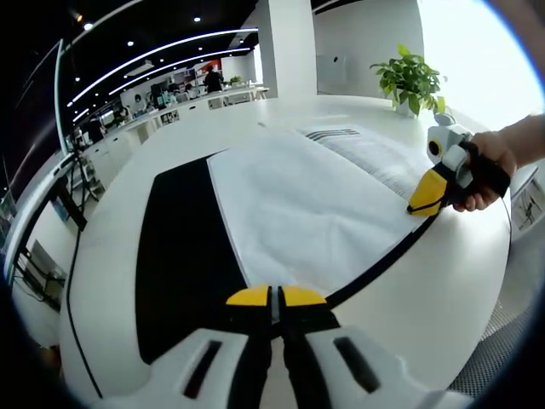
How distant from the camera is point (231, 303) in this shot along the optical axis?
82 mm

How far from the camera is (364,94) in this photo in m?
2.264

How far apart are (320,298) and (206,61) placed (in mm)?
6983

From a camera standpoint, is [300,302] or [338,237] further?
[338,237]

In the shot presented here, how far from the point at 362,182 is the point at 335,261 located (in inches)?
4.46

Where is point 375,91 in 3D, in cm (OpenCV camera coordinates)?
(155.8, -173.5, 203.8)

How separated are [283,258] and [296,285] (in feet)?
0.086

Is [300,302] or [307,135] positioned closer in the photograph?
[300,302]

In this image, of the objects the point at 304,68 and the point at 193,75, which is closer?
the point at 304,68

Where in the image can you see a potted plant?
[410, 81]

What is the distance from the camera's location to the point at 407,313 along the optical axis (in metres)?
0.088

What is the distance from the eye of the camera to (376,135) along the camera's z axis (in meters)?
0.334

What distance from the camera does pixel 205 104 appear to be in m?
1.883

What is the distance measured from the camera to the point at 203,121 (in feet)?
2.042

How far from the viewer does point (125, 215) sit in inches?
8.32

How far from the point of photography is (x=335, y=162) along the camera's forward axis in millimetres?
240

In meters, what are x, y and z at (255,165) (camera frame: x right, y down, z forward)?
(-0.028, -0.058, 0.264)

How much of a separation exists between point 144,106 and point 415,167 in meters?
6.455
